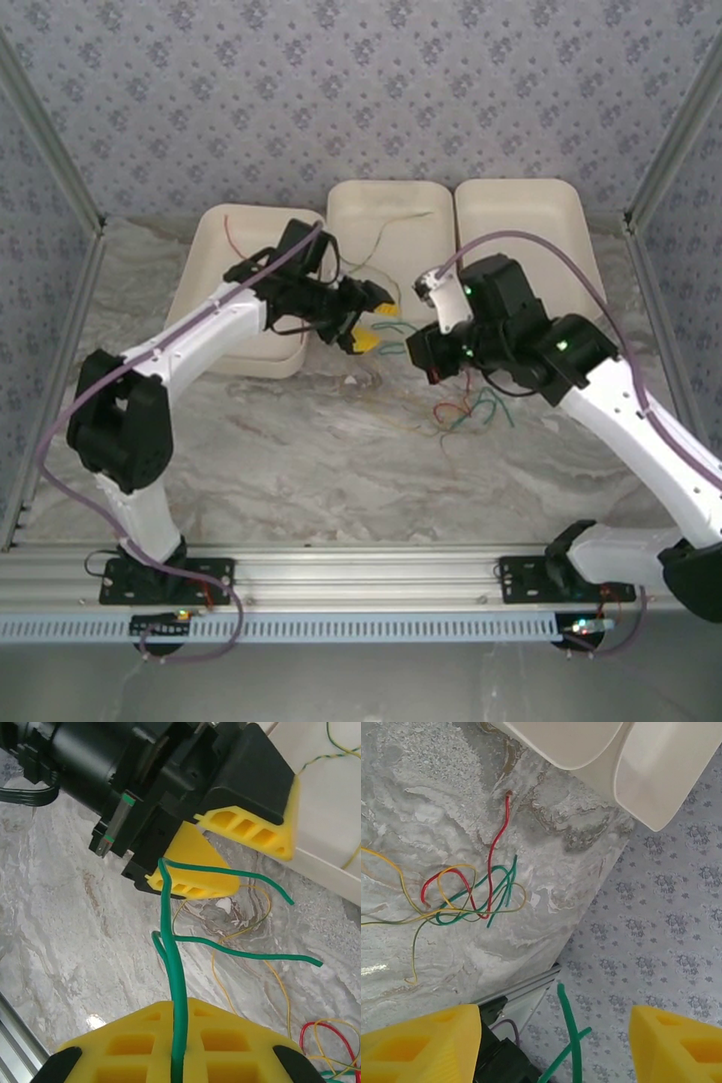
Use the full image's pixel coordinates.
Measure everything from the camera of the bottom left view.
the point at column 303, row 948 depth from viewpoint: 335 millimetres
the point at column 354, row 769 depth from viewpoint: 385 millimetres
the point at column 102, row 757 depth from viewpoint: 132 millimetres
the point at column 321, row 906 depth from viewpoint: 345 millimetres
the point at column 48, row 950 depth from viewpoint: 427 millimetres
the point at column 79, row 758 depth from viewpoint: 134 millimetres
